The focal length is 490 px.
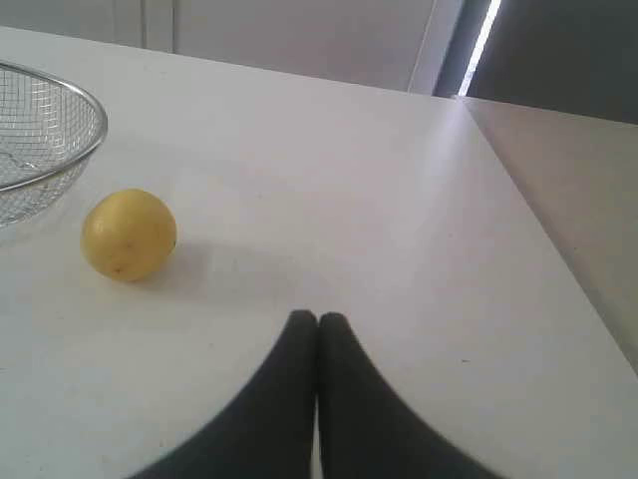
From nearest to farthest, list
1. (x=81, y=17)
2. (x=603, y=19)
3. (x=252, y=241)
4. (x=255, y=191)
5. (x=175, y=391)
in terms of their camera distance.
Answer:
1. (x=175, y=391)
2. (x=252, y=241)
3. (x=255, y=191)
4. (x=603, y=19)
5. (x=81, y=17)

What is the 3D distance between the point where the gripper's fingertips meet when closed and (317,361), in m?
0.027

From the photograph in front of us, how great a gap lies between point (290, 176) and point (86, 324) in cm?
24.0

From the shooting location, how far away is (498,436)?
0.292 m

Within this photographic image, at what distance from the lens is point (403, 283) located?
15.21 inches

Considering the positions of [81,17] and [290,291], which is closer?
[290,291]

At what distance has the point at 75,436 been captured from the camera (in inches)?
9.87

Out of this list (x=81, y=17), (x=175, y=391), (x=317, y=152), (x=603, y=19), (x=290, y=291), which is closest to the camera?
(x=175, y=391)

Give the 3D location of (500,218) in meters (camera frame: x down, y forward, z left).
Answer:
(0.000, 0.491, -0.182)

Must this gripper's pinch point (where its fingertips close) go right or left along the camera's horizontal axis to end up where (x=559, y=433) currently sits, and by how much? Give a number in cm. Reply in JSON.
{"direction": "right", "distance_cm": 14.7}

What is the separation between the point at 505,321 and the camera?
372mm

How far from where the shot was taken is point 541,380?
1.087 feet

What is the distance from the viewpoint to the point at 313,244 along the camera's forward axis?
40.5 cm

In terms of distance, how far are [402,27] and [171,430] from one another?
3.369 feet

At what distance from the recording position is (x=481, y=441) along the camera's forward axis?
28.7cm

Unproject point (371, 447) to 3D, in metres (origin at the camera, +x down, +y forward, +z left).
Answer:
(0.030, 0.065, -0.007)

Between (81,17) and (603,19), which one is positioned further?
(81,17)

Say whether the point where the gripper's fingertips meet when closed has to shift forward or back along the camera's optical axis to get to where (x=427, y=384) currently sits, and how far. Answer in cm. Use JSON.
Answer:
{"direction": "forward", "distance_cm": 19.2}

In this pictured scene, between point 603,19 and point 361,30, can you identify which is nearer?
point 603,19

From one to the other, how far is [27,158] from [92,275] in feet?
0.516

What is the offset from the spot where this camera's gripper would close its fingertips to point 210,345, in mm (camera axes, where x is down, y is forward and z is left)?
(48, 188, 67)

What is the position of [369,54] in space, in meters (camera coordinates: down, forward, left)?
(-0.376, 1.130, -0.117)

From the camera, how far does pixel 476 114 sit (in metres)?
0.728

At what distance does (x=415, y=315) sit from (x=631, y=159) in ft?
1.685

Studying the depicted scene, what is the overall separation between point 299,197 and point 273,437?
0.395 meters

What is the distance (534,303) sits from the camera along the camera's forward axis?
393 mm

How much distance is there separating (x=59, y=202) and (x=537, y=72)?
94.0cm
